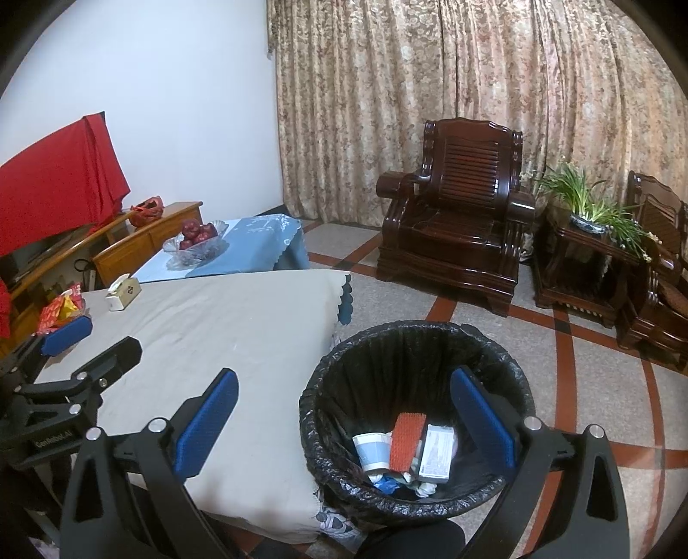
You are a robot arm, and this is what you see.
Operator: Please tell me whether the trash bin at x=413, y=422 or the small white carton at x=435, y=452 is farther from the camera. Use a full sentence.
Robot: Checking the trash bin at x=413, y=422 against the small white carton at x=435, y=452, the farther from the camera turns out to be the trash bin.
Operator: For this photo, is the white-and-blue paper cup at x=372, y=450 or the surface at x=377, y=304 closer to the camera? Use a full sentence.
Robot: In the comparison between the white-and-blue paper cup at x=372, y=450 and the surface at x=377, y=304, the closer to the camera is the white-and-blue paper cup at x=372, y=450.
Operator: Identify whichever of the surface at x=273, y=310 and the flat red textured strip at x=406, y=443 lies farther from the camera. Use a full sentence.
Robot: Seen from the camera, of the surface at x=273, y=310 and the flat red textured strip at x=406, y=443 the further one is the surface at x=273, y=310.
